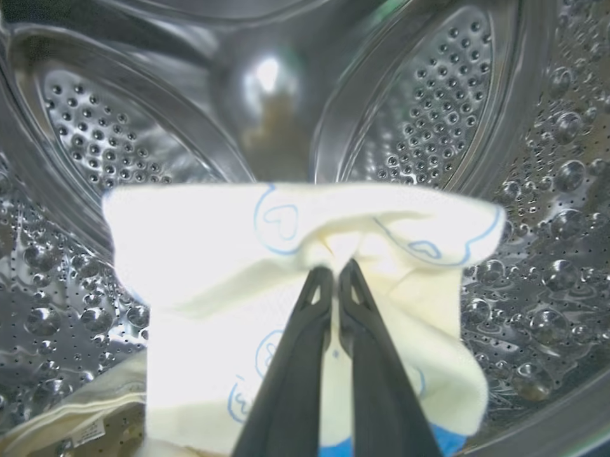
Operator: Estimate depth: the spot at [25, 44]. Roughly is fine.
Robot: Maybe 289 mm.
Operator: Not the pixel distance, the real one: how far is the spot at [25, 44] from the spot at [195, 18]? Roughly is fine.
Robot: I'd say 157 mm.
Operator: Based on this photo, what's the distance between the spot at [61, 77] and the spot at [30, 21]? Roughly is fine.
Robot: Best guess: 48 mm.
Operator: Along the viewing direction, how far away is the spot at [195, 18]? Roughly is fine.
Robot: It's 281 mm away.
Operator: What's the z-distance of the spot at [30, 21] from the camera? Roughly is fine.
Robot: Looks like 280 mm.
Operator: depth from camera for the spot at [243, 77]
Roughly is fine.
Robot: Approximately 312 mm.
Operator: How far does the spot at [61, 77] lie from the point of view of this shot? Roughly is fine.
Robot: It's roughly 303 mm from the lens.
